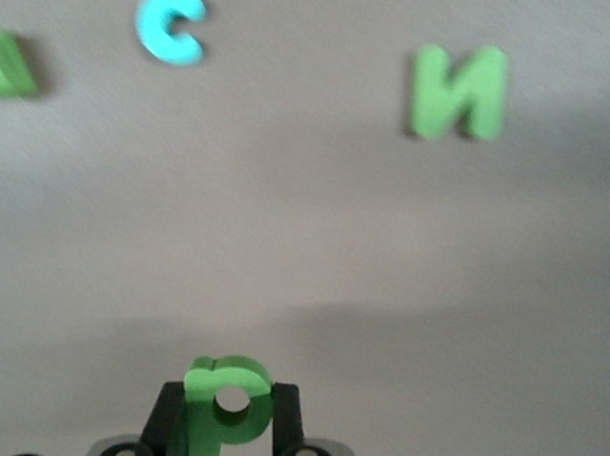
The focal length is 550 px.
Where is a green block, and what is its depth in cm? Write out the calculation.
Pixel: (471, 96)
Edges: (413, 91), (505, 94)
Apparent size = sqrt((505 - 413)^2 + (94 - 91)^2) = 92 px
Physical size: about 3.2 cm
Depth = focal length * physical size / apparent size = 550 * 3.2 / 92 = 19.1 cm
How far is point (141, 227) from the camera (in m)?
0.212
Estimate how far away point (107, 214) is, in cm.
21.1
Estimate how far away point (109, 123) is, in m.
0.205
